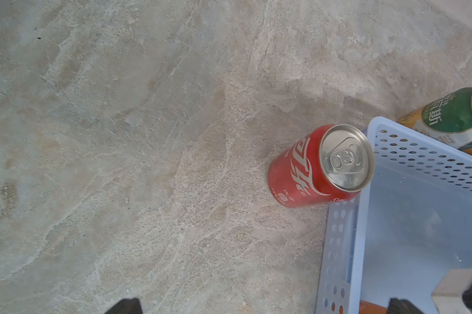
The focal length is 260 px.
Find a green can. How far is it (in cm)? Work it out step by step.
Location: (464, 119)
Edges: (443, 97), (467, 148)
Size in pixels = √((467 - 443)² + (148 - 97)²) = 56 px
Physical size ≈ 6.1 cm
Depth = focal length · physical size / size in pixels = 260 · 6.1 / 56 = 28.3 cm
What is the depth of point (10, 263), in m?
0.22
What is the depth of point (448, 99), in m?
0.31
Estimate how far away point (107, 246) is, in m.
0.24
